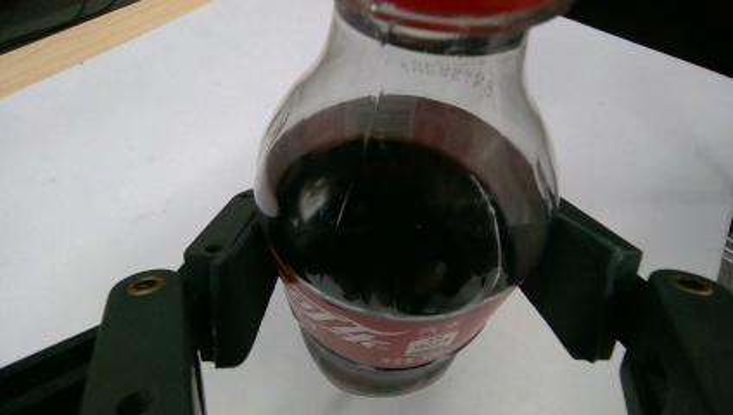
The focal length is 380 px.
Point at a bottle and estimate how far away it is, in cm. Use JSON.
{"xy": [405, 184], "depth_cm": 7.0}
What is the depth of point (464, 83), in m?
0.063
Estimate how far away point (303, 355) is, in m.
0.200
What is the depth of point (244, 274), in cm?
8.1
